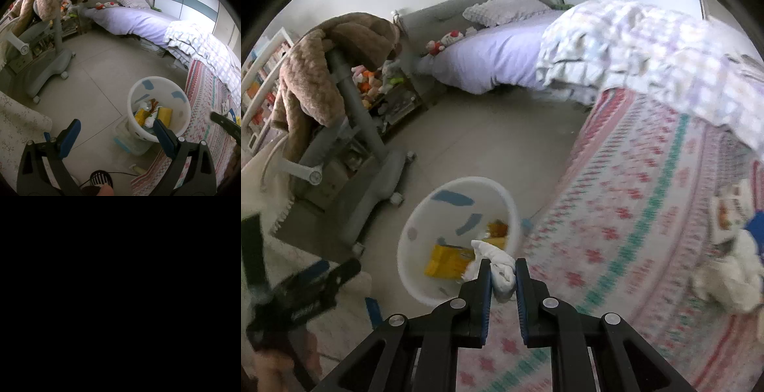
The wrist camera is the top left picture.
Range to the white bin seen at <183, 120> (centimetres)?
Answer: 20.0 cm
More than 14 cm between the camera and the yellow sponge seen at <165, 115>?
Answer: yes
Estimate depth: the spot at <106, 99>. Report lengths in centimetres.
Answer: 55.8 cm
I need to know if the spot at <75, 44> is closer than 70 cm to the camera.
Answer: no
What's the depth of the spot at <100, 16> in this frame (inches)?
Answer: 30.1 in
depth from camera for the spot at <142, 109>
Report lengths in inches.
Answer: 10.2 in
